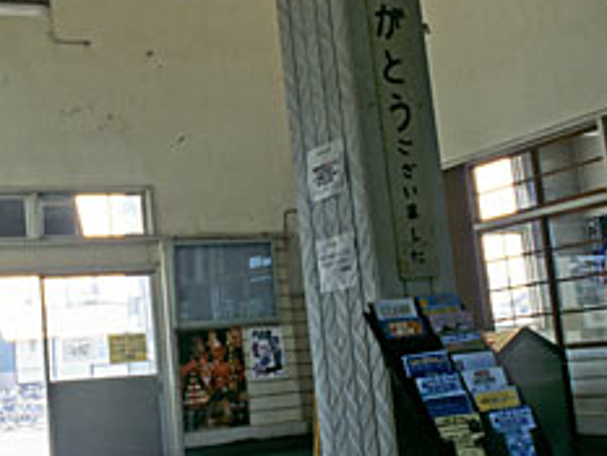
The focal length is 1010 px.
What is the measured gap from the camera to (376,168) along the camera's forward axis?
16.6ft

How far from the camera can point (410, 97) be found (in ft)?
17.1

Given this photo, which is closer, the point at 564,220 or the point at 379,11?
the point at 379,11

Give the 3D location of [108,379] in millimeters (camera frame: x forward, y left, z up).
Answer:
(10695, 2079, -1602)

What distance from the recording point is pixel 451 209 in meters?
9.92

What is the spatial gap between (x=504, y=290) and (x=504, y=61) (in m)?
2.07

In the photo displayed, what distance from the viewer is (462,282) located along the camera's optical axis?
9.88 metres

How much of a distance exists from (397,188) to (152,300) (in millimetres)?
6383

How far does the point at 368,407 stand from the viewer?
197 inches

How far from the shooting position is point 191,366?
1099 centimetres

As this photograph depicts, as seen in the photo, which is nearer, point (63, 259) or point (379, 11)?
point (379, 11)

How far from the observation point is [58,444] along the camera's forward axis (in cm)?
1034

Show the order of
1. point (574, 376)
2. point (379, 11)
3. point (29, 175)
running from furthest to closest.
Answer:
point (29, 175)
point (574, 376)
point (379, 11)

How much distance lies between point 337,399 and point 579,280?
13.4 feet

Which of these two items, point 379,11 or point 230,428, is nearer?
point 379,11

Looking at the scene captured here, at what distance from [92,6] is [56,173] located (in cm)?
194

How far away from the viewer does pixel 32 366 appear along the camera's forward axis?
1043cm

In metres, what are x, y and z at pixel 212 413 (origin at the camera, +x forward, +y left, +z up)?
(11.05, 1.00, -1.99)

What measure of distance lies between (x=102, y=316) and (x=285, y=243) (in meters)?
2.31

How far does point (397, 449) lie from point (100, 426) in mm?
6383

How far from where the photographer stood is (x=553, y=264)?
8.98 metres

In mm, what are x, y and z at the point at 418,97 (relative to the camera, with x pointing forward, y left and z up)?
(5240, -573, 666)

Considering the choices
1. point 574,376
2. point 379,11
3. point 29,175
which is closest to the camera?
point 379,11
